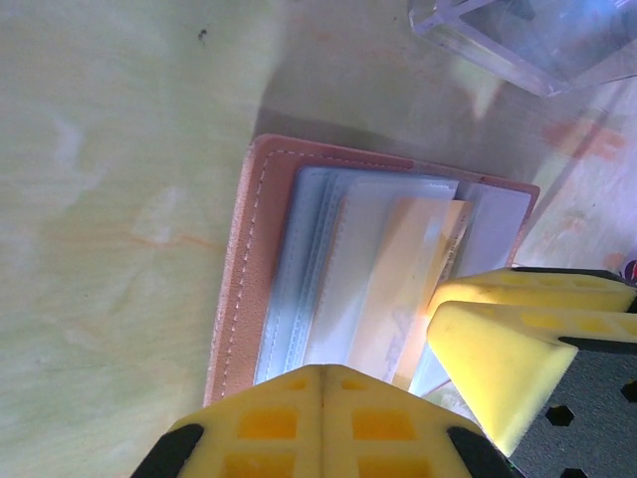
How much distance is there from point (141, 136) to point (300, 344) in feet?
0.205

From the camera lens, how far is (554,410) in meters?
0.096

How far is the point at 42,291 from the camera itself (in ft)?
0.215

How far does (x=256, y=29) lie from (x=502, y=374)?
3.96 inches

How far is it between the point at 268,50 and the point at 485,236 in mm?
121

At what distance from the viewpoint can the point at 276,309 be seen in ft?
0.310

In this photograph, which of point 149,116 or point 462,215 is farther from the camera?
point 462,215

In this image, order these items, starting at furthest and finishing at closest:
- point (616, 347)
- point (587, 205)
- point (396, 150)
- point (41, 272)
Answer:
point (587, 205), point (396, 150), point (616, 347), point (41, 272)

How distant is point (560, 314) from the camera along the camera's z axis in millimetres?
109

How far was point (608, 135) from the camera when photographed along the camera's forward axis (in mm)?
263

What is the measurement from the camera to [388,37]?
0.317ft

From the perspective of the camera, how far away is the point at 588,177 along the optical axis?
0.268 metres

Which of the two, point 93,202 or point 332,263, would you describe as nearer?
point 93,202

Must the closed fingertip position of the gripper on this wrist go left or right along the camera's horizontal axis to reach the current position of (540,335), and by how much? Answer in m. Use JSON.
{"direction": "right", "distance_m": 0.055}

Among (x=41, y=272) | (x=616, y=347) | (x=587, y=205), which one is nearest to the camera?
(x=41, y=272)

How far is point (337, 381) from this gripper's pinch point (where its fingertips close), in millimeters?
15

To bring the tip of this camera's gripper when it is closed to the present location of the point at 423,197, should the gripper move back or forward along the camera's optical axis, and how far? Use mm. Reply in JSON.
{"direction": "forward", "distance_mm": 21}

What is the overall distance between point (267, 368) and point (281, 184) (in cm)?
4.8

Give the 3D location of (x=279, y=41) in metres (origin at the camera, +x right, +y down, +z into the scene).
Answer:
(-0.008, -0.039, 0.078)

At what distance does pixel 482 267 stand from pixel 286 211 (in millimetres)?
116

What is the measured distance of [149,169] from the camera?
0.070 m

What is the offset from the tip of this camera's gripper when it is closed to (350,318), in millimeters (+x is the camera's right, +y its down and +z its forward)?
(8, -7, 18)

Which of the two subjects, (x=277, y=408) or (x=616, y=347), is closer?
(x=277, y=408)

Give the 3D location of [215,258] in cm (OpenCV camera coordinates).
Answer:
(-2.3, 0.4, 8.7)

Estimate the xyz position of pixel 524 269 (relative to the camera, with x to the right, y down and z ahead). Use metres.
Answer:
(0.081, 0.012, 0.153)

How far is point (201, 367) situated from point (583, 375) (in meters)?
0.092

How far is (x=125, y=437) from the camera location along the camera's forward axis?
88mm
